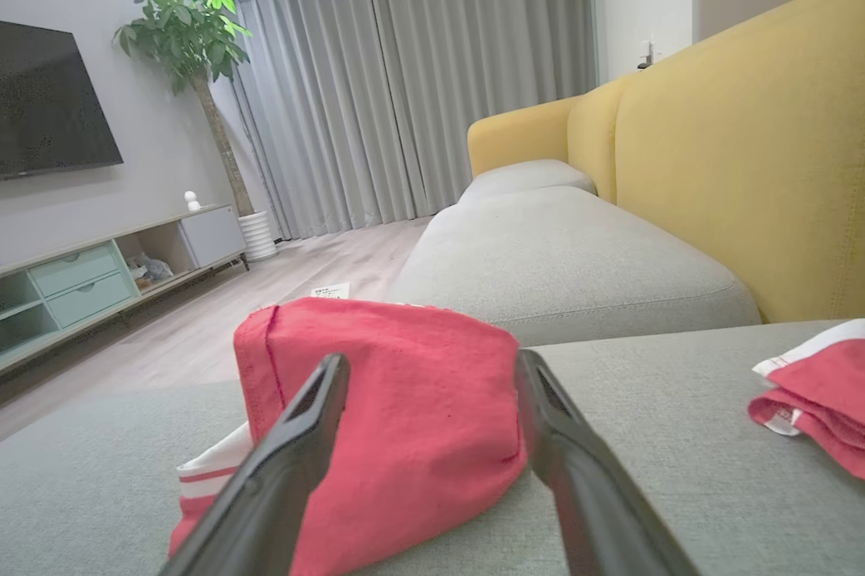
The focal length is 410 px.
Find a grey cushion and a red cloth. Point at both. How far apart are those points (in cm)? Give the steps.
Grey cushion: pixel (537, 260), depth ≈ 67.2 cm
Red cloth: pixel (427, 466), depth ≈ 19.8 cm
Offset in the image plane ≈ 26.0 cm
Depth offset = 67.2 − 19.8 = 47.4 cm
Distance = √(offset in the image plane² + depth offset²) = √(26.0² + 47.4²) = 54.1 cm
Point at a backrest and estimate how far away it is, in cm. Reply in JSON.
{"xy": [784, 148], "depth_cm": 48.2}
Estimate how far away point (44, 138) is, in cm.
200.4
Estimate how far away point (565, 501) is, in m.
0.07
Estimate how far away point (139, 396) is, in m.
0.51
